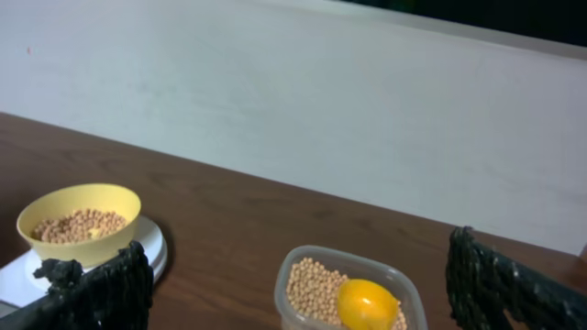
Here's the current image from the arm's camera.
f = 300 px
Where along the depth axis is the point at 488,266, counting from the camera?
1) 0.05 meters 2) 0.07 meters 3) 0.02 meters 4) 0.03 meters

2

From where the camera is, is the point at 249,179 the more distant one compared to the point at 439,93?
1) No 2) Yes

2

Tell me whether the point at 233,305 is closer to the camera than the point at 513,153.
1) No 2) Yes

2

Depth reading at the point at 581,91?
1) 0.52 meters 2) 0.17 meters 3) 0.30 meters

1

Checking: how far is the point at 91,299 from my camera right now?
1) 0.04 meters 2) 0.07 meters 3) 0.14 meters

2

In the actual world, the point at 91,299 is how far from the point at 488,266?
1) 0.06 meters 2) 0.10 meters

2

